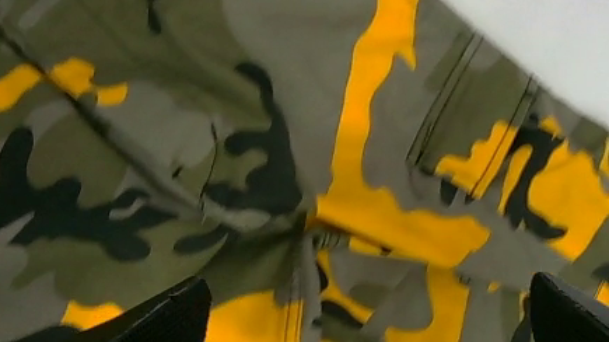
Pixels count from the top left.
Report the distance the camouflage cloth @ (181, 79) lies ahead of the fingertips along the gripper's heading. Measure in centimetres.
22 cm
what sideways move puts the gripper in line with the camouflage cloth? Measure in centimetres.
Left: 12 cm
